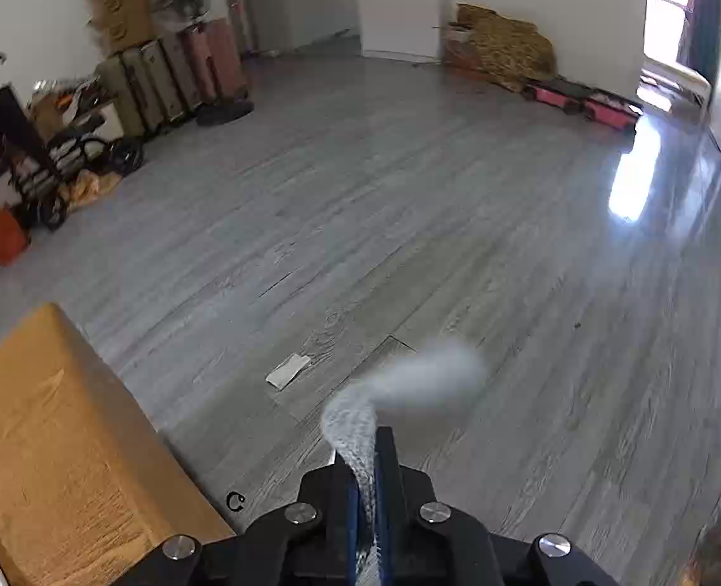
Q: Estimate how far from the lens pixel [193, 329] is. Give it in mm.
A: Estimated at 932 mm.
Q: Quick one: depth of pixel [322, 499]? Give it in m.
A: Estimated at 0.082 m.
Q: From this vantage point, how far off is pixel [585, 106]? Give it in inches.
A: It's roughly 75.2 in from the lens.
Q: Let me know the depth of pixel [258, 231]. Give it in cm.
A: It's about 119.9 cm away.
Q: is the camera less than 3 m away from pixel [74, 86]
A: Yes.
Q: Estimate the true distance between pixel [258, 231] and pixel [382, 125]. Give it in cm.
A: About 92.4 cm.
